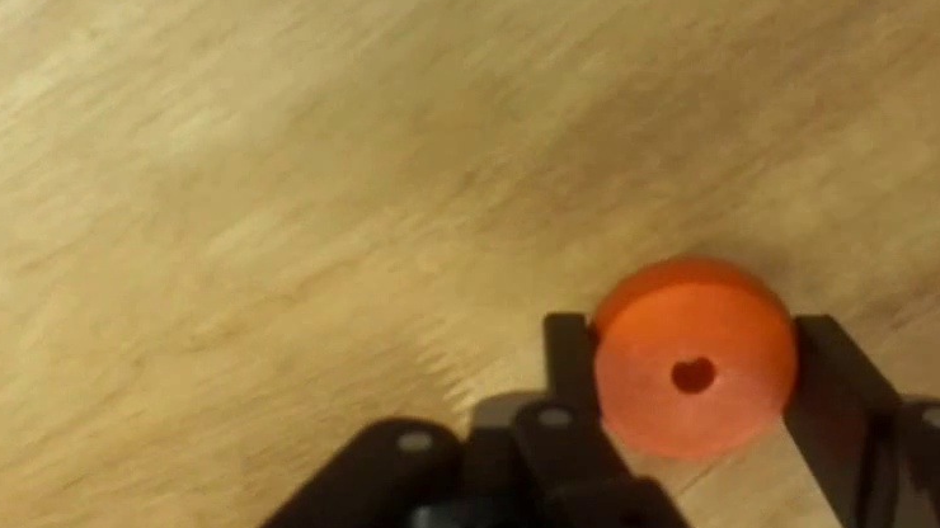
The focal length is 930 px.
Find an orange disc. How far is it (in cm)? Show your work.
Position in the image: (694, 324)
Edges: (693, 257), (698, 457)
Apparent size = sqrt((698 - 693)**2 + (457 - 257)**2) = 200 px
True size ~ 3.6 cm
Depth = focal length * true size / apparent size = 930 * 3.6 / 200 = 16.7 cm
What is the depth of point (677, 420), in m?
0.167
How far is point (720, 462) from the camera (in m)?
0.198
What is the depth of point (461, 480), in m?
0.119
